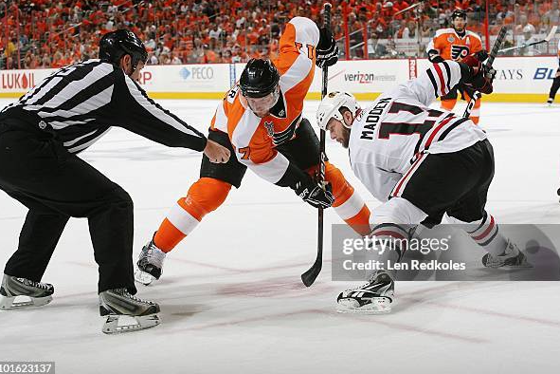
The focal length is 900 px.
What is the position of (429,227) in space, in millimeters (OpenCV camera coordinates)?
(574, 154, 3455)

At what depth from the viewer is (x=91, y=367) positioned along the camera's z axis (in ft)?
8.53

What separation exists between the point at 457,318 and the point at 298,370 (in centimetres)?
78

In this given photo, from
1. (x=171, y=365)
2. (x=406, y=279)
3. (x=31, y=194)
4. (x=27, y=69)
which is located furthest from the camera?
(x=27, y=69)

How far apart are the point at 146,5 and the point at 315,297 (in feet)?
64.5

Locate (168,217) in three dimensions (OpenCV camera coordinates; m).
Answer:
(-0.49, 0.13, 3.94)

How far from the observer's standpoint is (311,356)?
2.68m

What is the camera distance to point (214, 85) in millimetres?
17861

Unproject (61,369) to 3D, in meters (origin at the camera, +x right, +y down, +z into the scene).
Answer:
(-0.63, 0.52, 2.59)

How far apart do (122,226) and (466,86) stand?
5.83ft

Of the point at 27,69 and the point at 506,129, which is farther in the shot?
the point at 27,69

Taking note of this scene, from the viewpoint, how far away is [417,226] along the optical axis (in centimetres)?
366

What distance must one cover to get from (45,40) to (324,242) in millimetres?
17806

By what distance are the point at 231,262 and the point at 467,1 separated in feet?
40.9

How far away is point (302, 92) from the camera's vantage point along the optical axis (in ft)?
13.1

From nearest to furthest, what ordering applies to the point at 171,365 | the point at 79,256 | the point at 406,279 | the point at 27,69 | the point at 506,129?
the point at 171,365 < the point at 406,279 < the point at 79,256 < the point at 506,129 < the point at 27,69

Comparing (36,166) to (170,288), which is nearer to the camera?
(36,166)

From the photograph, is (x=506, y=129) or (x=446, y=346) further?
(x=506, y=129)

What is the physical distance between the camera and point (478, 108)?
953 cm

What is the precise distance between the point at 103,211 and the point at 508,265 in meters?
1.77

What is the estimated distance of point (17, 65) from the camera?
69.3 ft

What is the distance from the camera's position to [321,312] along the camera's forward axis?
3.25m

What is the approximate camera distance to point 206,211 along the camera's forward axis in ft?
12.9
